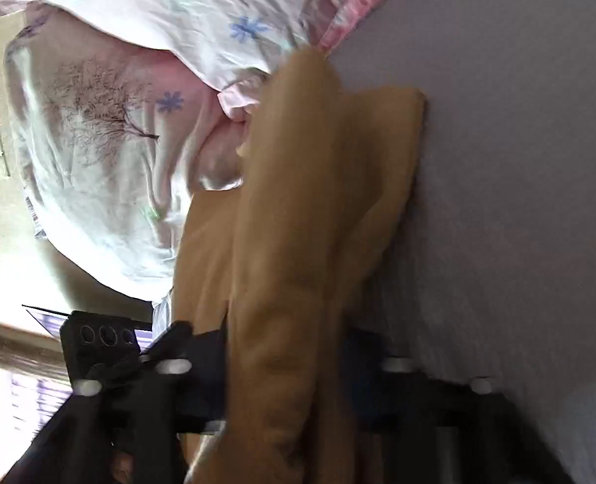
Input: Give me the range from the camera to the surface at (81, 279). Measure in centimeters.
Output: About 88.0 centimeters
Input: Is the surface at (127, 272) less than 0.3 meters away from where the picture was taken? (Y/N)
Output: N
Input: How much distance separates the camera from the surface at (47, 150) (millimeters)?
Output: About 266 millimeters
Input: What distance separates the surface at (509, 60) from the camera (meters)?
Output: About 0.092 meters
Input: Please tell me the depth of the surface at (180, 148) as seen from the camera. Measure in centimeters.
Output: About 29.3 centimeters
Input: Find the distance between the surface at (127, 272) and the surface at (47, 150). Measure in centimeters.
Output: About 25.8 centimeters
